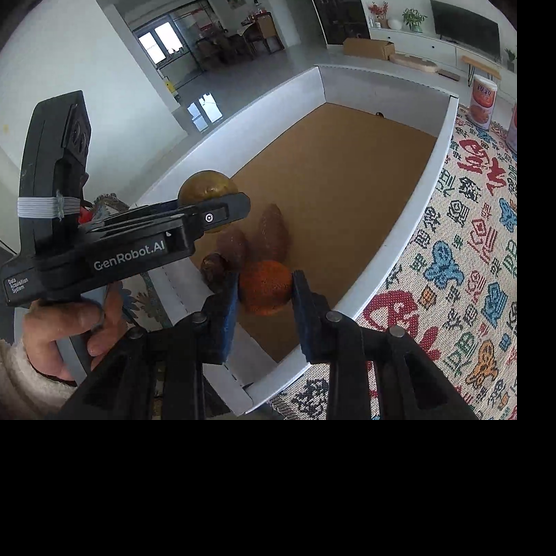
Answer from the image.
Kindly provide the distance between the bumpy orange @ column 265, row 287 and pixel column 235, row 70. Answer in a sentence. It comes to 3.959 metres.
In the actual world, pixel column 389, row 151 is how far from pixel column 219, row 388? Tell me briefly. Roughly 0.373 metres in a straight line.
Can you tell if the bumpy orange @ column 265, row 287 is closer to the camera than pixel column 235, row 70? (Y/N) Y
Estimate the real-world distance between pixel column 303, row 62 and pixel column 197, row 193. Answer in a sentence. It comes to 3.066 metres.
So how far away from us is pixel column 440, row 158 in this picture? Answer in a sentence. Its depth is about 0.143 metres.
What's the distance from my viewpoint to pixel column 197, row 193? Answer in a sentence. The camera is 0.146 metres from pixel column 197, row 193.
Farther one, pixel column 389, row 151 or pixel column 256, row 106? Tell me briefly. Pixel column 256, row 106.
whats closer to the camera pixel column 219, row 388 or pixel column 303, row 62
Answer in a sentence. It's pixel column 219, row 388.
